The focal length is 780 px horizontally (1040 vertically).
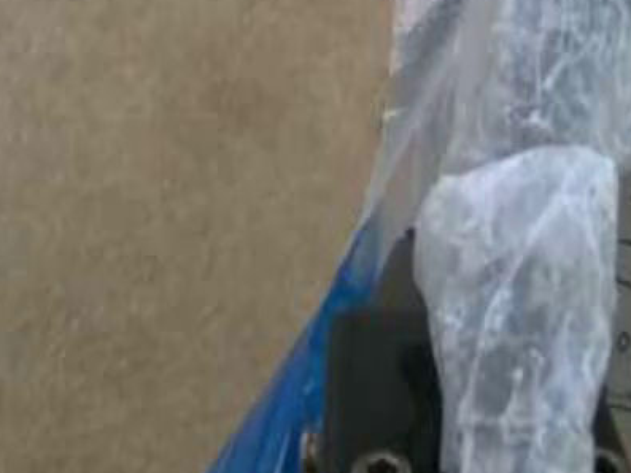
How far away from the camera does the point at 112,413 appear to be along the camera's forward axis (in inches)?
15.44

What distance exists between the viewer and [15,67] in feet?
1.502

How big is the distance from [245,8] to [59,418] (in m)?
0.220

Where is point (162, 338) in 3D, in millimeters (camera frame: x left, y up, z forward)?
(78, -41, 409)

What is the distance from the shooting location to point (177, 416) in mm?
395

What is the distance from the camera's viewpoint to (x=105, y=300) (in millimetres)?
414

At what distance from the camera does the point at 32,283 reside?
0.412 metres

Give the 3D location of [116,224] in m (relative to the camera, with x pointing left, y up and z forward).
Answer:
(0.106, 0.004, 0.431)

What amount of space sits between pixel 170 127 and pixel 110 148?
3.5cm

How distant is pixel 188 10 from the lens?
0.488 m

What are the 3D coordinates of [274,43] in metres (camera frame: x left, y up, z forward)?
(0.023, 0.089, 0.487)

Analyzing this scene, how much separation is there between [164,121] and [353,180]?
11.2 cm

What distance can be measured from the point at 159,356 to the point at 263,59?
6.14 inches

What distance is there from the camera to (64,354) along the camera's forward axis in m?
0.400

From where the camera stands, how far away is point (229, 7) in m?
0.493

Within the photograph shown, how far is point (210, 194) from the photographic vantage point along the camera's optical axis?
44.4 cm
